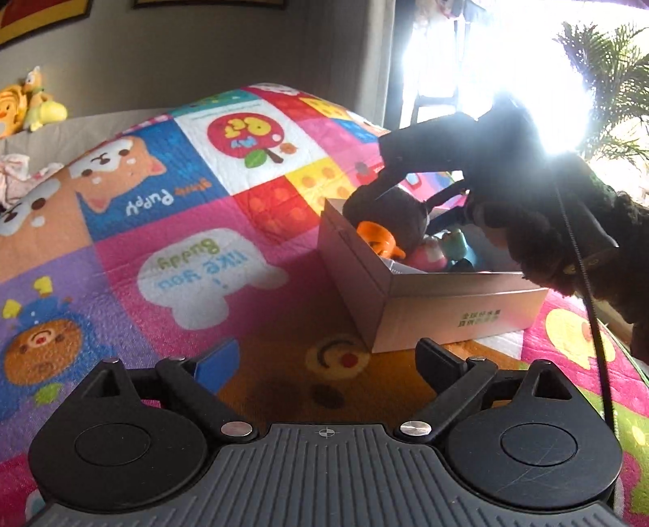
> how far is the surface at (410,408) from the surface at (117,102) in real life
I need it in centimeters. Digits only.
138.0
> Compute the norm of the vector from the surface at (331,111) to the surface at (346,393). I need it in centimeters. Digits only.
60.7
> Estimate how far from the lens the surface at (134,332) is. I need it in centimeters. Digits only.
20.4
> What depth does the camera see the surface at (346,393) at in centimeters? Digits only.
18.7
